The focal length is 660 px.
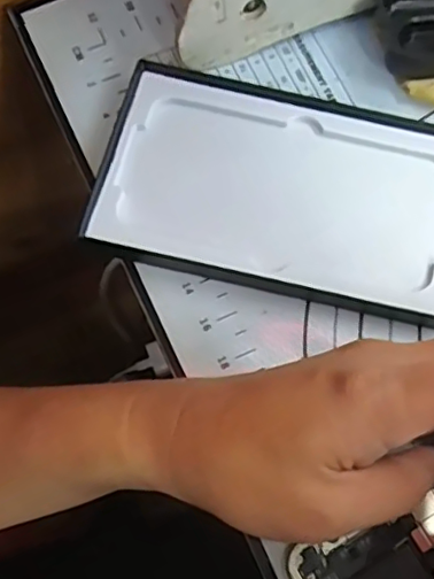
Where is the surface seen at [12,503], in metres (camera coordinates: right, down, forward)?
(-0.085, 0.092, 0.281)

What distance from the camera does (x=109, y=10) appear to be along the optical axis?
14.22 inches

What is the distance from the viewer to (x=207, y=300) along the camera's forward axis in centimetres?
30.6

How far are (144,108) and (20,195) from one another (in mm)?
204

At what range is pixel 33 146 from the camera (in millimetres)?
465

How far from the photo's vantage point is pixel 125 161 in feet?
1.07

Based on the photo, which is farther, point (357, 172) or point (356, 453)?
point (357, 172)

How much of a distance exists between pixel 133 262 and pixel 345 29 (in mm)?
165

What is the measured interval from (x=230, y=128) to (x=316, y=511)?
0.648 feet

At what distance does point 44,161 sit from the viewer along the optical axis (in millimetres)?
483

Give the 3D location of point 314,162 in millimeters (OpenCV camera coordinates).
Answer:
(48, -59, 323)

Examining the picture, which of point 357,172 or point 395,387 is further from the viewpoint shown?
point 357,172

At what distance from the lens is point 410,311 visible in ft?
0.91

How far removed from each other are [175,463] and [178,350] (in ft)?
0.24

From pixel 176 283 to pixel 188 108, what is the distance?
3.50 inches

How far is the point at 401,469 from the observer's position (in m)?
0.23

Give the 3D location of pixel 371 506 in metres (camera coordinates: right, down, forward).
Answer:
(0.053, 0.075, 0.215)

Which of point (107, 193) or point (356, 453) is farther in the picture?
point (107, 193)

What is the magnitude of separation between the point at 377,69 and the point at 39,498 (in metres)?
0.26

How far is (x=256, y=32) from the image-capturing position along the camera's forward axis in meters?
0.34

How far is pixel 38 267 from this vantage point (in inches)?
23.35
